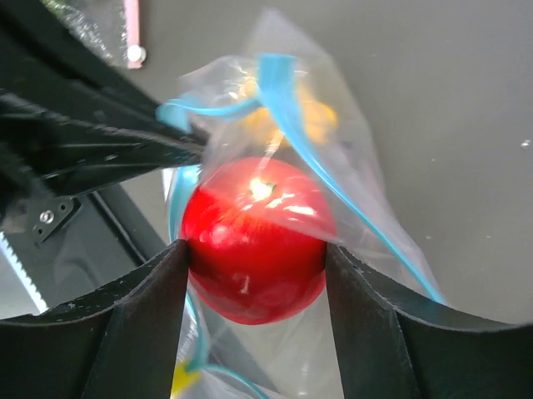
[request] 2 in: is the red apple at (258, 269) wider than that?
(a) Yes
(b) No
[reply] a
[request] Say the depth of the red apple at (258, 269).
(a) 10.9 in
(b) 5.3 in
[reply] b
